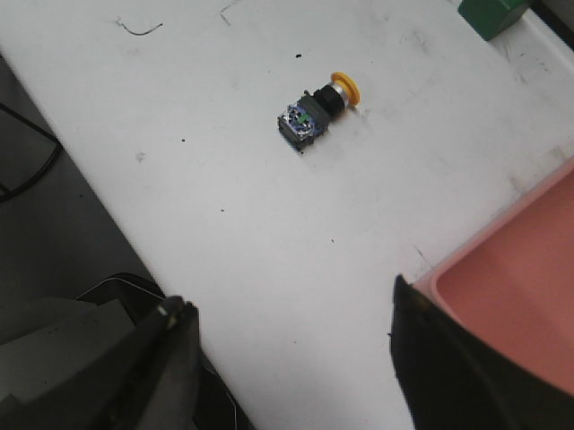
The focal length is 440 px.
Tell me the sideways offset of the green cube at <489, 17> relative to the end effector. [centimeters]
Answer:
Close to 19.9 cm right.
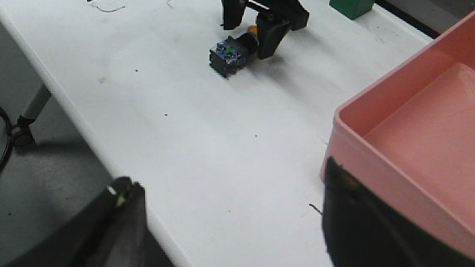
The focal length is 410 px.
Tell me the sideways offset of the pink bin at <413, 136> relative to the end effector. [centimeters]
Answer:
Close to 21.5 cm right.
